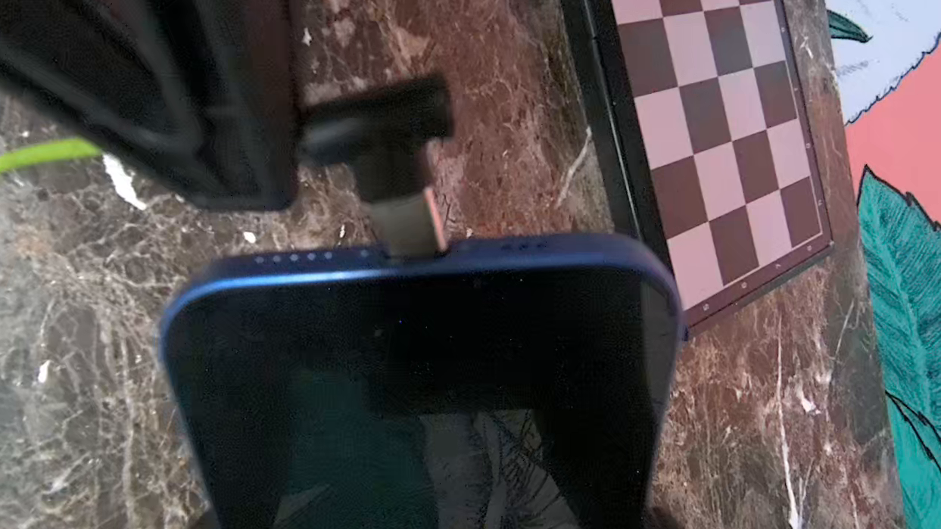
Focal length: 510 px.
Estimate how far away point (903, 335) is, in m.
0.40
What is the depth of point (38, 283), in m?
0.15
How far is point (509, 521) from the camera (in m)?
0.08
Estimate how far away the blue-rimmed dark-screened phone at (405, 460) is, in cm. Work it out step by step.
Real size ≈ 6.8 cm
Endpoints: (197, 460), (653, 460)
Size in pixels = 653 − 197 = 456 px
Depth = focal length × real size ÷ size in pixels = 510 × 6.8 ÷ 456 = 7.6 cm
